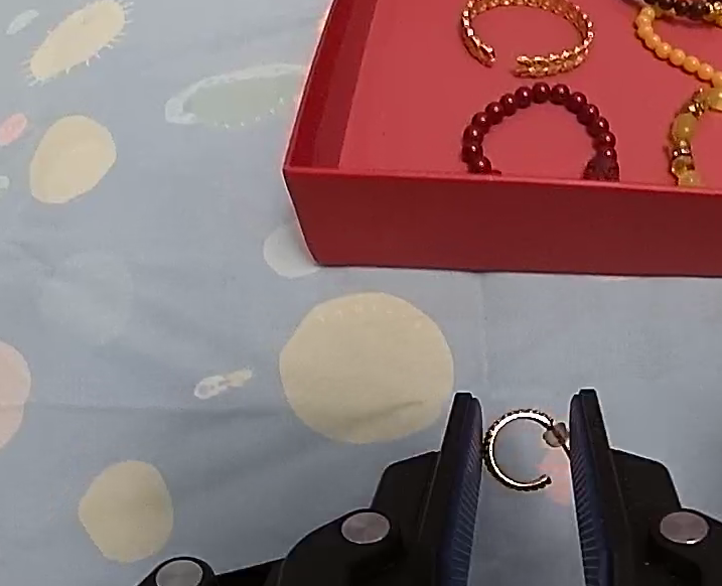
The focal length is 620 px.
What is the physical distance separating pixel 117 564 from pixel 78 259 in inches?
4.45

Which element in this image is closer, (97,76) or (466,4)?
(466,4)

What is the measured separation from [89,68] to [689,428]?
30.6 cm

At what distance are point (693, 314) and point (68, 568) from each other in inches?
8.80

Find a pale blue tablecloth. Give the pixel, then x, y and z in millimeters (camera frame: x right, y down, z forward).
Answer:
(19, 240), at (-148, -19, 235)

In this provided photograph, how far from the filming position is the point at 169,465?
0.607 ft

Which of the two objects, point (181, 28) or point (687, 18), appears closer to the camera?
point (687, 18)

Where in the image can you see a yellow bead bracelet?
(709,48)

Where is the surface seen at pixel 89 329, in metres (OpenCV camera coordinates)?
(-0.100, 0.014, 0.211)

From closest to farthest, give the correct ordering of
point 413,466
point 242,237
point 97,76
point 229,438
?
point 413,466
point 229,438
point 242,237
point 97,76

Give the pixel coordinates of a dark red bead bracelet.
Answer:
(538,129)

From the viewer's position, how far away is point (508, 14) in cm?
26.0

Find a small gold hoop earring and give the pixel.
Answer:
(518,451)

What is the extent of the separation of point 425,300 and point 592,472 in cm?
11.3

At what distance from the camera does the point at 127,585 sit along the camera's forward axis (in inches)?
6.66

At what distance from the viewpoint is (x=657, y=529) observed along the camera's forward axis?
0.07 meters

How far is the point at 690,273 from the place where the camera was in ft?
0.61

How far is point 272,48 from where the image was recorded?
266mm

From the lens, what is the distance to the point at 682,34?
244 mm

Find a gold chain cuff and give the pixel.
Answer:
(528, 28)

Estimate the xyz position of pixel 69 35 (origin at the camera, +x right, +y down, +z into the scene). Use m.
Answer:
(-0.171, -0.134, 0.298)

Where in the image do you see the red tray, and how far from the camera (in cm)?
(623, 235), 16.9 cm

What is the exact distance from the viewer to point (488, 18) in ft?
0.85
